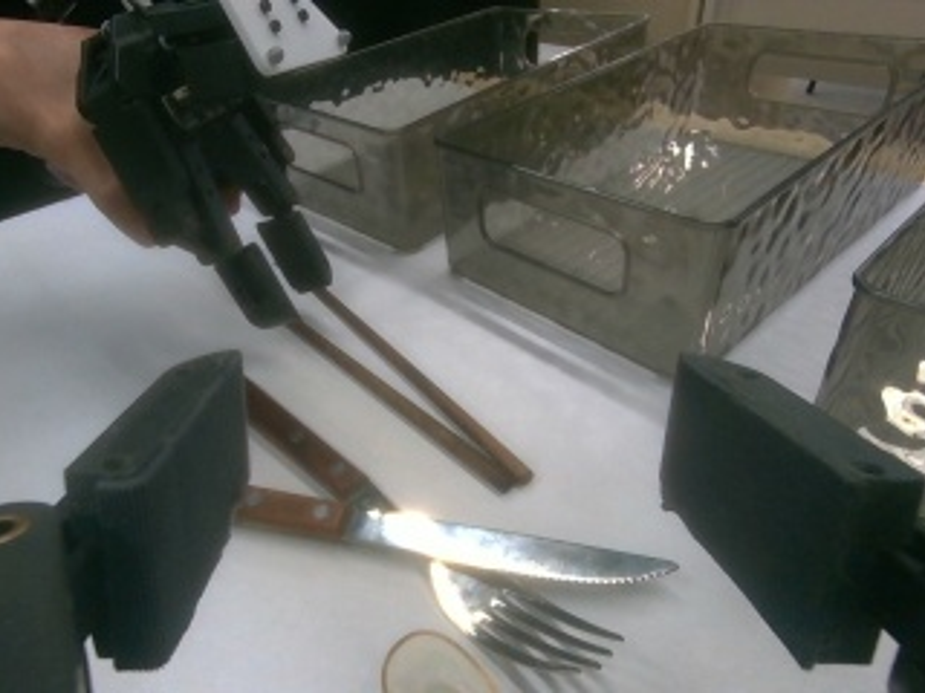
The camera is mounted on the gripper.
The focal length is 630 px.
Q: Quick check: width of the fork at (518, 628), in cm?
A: 2 cm
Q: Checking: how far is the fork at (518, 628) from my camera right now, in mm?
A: 192 mm
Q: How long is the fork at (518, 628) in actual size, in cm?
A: 6 cm
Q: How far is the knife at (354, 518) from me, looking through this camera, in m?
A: 0.22 m
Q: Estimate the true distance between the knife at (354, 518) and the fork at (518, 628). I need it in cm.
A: 7 cm
